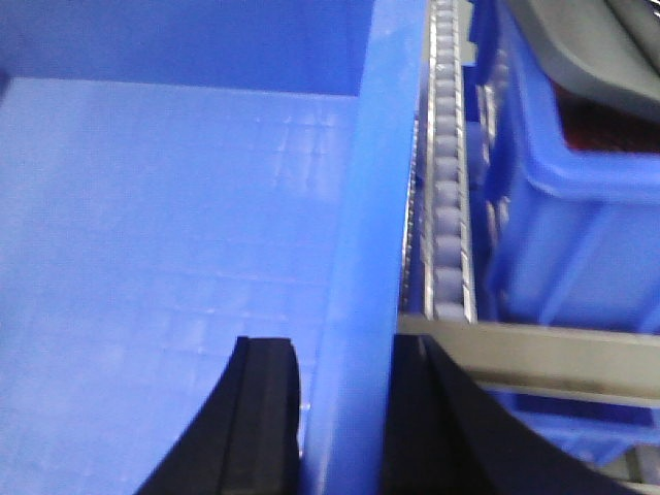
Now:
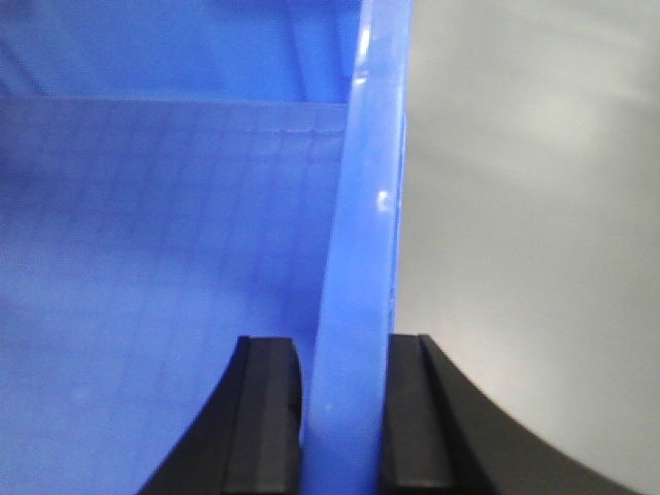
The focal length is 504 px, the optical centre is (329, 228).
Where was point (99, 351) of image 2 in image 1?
[128, 326]
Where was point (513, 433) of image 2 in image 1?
on the gripper
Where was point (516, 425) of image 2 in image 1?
on the gripper
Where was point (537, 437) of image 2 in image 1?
on the gripper
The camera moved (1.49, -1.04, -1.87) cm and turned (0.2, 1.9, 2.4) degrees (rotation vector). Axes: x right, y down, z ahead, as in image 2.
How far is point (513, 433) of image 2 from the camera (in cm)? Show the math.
In image 1: it moves with the camera, so can't triangulate
Depth ≈ 7.5 cm
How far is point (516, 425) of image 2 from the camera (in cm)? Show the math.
In image 1: it moves with the camera, so can't triangulate
Depth ≈ 7.8 cm
